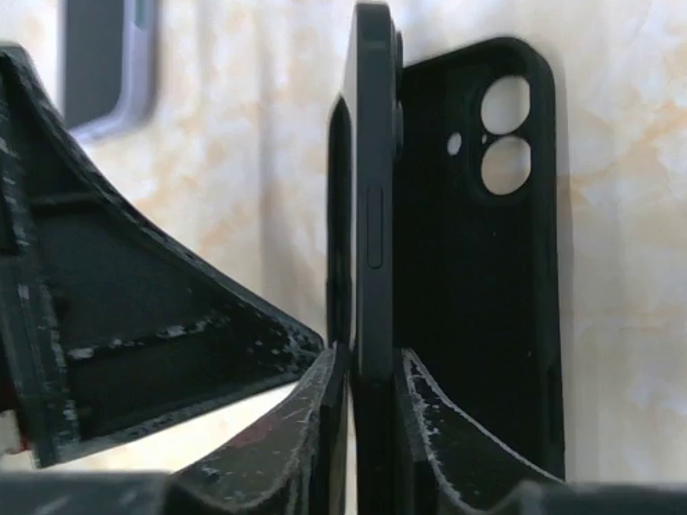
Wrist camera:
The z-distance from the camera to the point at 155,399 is 16.2 cm.
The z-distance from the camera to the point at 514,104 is 16.8 cm.
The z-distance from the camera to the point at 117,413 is 15.5 cm.
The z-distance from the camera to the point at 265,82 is 24.0 cm.
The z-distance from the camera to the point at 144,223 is 16.4 cm.
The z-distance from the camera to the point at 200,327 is 17.1 cm.
